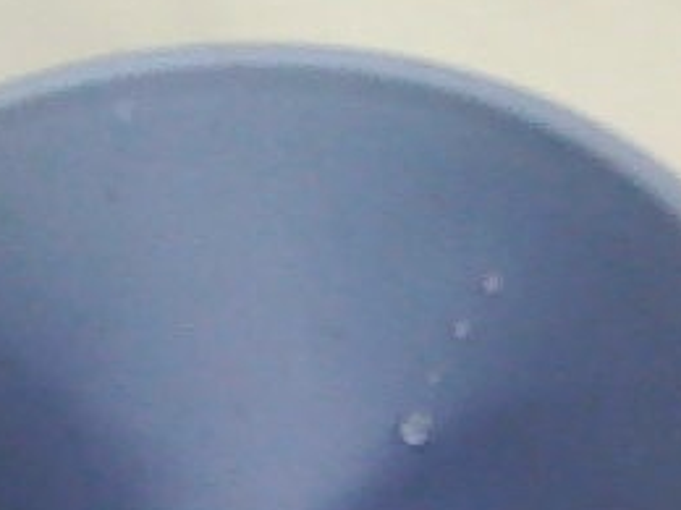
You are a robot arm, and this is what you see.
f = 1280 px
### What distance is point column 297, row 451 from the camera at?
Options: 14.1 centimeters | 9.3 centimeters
14.1 centimeters

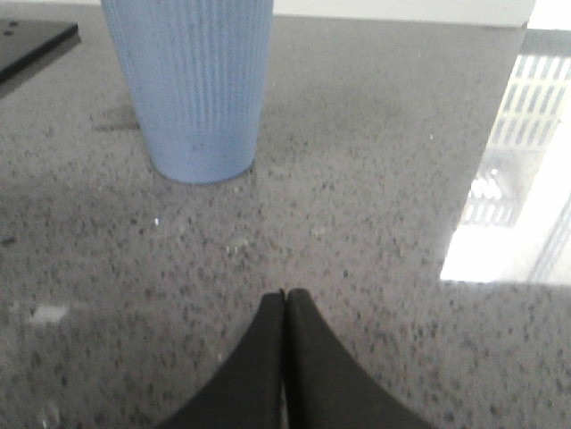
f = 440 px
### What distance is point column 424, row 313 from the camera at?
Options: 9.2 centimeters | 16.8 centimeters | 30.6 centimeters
16.8 centimeters

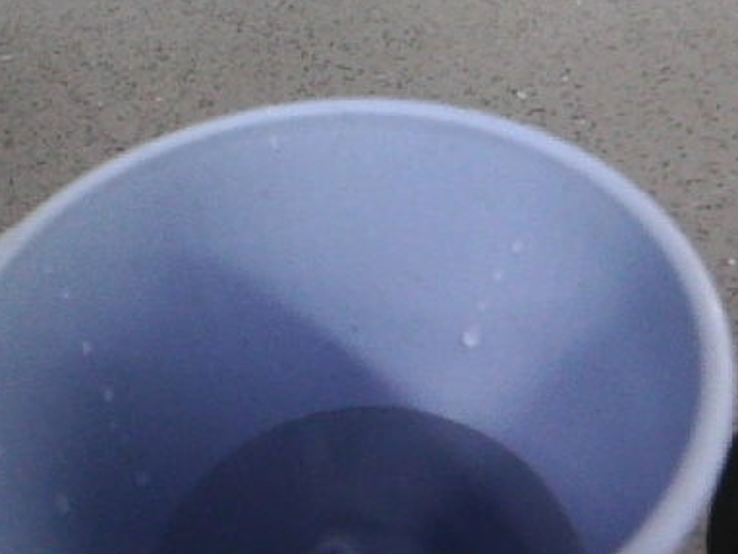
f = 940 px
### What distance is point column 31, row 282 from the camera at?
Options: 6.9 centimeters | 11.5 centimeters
11.5 centimeters

